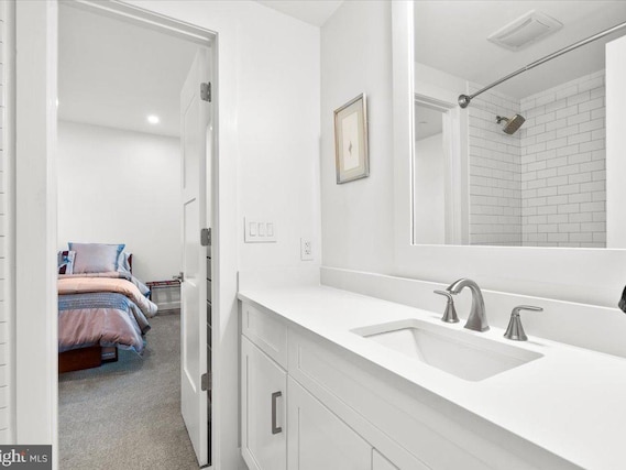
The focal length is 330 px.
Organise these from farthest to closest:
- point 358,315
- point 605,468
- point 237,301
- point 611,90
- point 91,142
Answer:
point 91,142 > point 237,301 > point 358,315 > point 611,90 > point 605,468

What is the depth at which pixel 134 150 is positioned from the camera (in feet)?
15.9

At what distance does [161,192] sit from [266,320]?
4.41m

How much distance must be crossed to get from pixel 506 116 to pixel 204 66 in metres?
1.48

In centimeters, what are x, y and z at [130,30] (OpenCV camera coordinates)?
(-128, -145, 239)

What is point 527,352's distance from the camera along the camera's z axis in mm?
749

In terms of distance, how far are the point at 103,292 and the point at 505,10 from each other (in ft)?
11.2

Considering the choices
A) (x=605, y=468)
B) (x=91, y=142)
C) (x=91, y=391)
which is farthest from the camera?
(x=91, y=142)

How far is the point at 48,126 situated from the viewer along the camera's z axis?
1.28 metres

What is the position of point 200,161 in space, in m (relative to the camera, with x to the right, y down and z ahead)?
(-0.59, -0.39, 1.77)

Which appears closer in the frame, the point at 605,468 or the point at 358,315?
the point at 605,468

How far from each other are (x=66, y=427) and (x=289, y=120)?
2212 mm

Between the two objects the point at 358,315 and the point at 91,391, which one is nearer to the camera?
the point at 358,315

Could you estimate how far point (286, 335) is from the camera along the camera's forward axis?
1.10m

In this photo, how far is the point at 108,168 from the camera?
4713 millimetres

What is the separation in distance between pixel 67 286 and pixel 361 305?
290cm

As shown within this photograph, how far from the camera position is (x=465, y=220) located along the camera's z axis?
3.72 feet

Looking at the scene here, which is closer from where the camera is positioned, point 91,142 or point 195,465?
point 195,465

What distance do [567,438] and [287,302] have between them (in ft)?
3.35

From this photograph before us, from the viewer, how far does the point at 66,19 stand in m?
2.26

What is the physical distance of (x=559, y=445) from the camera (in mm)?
397

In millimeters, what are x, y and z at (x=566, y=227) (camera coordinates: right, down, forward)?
(682, -20, 856)

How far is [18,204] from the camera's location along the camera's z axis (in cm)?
123
